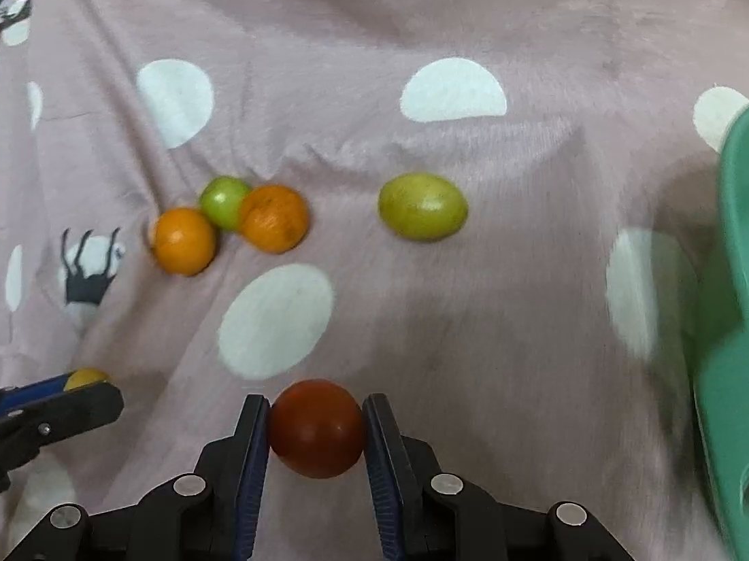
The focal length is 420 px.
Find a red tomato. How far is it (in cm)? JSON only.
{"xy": [316, 428], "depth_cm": 10.4}
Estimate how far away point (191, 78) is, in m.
0.263
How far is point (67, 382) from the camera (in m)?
0.166
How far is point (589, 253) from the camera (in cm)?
13.6
